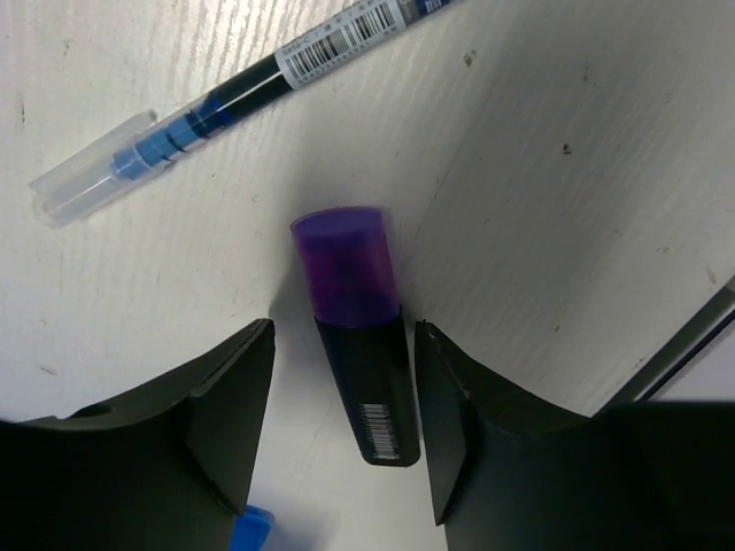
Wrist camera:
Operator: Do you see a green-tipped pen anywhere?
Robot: no
Operator: At which pixel can you see a purple-capped highlighter, and how far away, in centimetres?
Robot: (355, 334), 13 centimeters
Operator: Is the spot at pixel (685, 227) or the spot at pixel (689, 381) the nearer one?
Robot: spot at pixel (685, 227)
